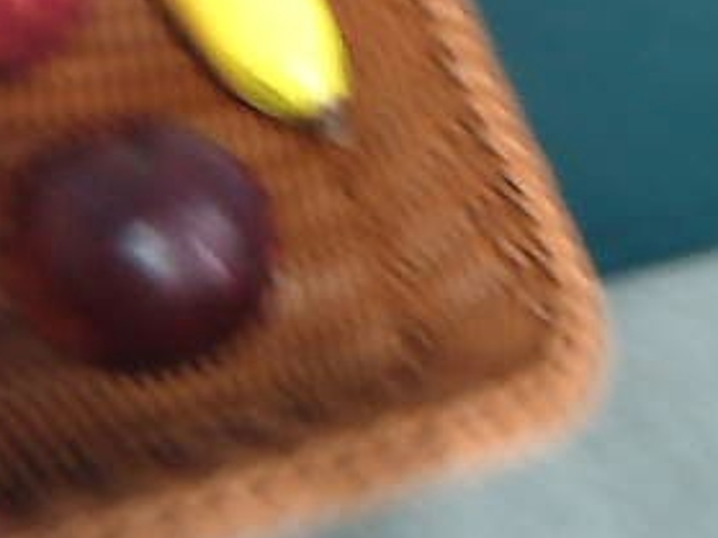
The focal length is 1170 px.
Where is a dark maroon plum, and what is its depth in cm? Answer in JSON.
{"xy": [140, 240], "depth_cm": 25.7}
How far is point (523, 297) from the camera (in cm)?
30.5
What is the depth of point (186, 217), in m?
0.26
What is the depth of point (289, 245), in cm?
33.5
